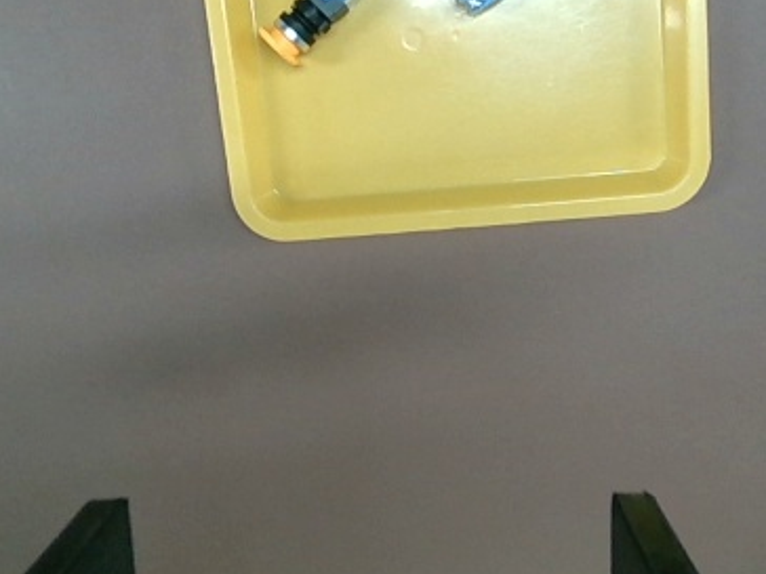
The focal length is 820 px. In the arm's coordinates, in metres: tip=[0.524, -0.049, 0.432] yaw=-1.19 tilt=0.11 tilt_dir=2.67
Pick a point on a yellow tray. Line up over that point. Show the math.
Yellow tray: pixel (554, 106)
Going straight down, the gripper lands at: (453, 184)
Gap right in the image ≈ 0.071 m
Gap up in the image ≈ 0.056 m
Image right, in the arm's axes = (cos(yaw), sin(yaw)) = (cos(-1.19), sin(-1.19)) = (0.372, -0.928)
Image up, in the arm's axes = (-sin(yaw), cos(yaw)) = (0.928, 0.372)
Move = gap right · image right + gap up · image up = 0.071 · (0.372, -0.928) + 0.056 · (0.928, 0.372) = (0.078, -0.045) m
Target = tip + move = (0.524, -0.049) + (0.078, -0.045) = (0.602, -0.094) m
Distance to move = √(0.078² + (-0.045)²) = 0.090 m
Lined up before moving (within 0.02 m)? 0.090 ≥ 0.02, so no
